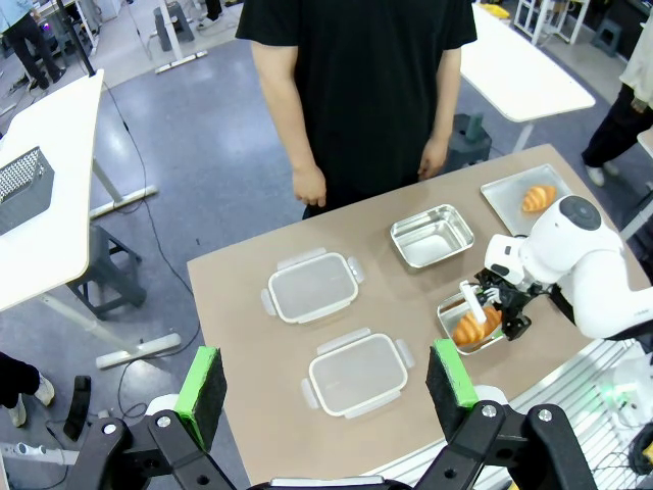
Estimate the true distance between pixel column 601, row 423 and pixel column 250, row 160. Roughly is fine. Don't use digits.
Two thousand one hundred ninety-five millimetres
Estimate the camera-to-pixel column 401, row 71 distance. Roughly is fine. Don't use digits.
Seven hundred twenty-two millimetres
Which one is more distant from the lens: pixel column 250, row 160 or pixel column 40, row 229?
Pixel column 250, row 160
